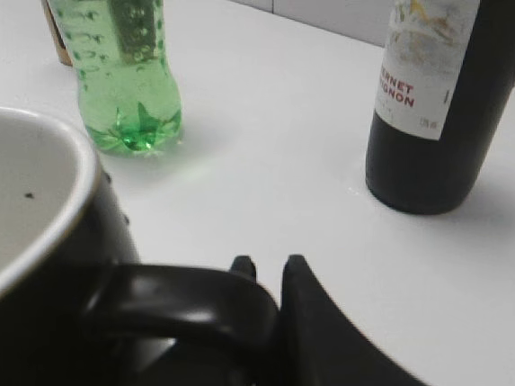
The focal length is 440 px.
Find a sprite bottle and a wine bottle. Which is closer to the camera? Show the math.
Sprite bottle: pixel (130, 103), depth ~ 25.2 cm
Wine bottle: pixel (454, 58), depth ~ 17.5 cm
Depths: 17.5 < 25.2
Answer: wine bottle
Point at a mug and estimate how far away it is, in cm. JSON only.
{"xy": [80, 317], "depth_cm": 7.2}
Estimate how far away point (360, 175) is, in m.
0.256
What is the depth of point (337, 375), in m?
0.068
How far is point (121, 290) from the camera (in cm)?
7.3
